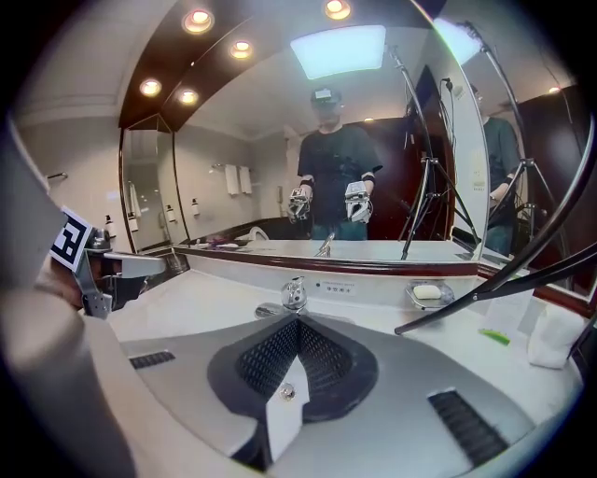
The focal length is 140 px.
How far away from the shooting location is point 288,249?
897 mm

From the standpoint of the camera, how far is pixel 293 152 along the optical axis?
1.725 m

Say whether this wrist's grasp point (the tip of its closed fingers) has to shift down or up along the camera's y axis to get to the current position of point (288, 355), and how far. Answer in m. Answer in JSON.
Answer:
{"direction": "down", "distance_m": 0.034}

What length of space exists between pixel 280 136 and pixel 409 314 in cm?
222.7

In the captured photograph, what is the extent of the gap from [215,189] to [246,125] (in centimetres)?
101.4

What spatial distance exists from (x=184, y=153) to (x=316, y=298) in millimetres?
1742

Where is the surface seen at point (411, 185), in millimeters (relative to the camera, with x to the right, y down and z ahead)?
(1152, -568, 1170)

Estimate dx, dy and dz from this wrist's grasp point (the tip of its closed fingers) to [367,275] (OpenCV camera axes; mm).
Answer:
(166, 31, 204)

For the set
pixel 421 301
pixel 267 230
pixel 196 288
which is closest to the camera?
pixel 421 301

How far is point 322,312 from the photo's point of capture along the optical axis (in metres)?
0.344

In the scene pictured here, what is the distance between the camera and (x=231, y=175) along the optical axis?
60.59 inches

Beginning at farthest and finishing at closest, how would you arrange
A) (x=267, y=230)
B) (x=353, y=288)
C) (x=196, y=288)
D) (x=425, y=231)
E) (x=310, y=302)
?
(x=267, y=230)
(x=425, y=231)
(x=196, y=288)
(x=310, y=302)
(x=353, y=288)

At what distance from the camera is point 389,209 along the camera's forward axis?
1.287 metres

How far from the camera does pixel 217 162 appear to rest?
1412mm

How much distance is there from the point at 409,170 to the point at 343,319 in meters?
1.600

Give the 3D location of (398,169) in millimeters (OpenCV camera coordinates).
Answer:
(1007, -723, 1171)

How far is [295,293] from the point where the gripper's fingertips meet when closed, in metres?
0.184

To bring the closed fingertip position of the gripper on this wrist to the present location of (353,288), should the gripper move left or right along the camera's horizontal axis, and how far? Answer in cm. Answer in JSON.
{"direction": "right", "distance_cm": 14.3}

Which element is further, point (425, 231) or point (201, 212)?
point (201, 212)

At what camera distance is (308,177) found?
0.875 meters

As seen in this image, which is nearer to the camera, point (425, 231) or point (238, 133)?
point (425, 231)

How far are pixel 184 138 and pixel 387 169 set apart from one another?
2.117 metres

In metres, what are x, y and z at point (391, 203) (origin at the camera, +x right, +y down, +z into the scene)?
(0.933, -0.373, 1.267)

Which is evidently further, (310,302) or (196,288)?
(196,288)

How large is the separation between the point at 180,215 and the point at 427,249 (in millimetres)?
1880

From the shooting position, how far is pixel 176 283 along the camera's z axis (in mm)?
564

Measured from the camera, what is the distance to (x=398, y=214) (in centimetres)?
123.9
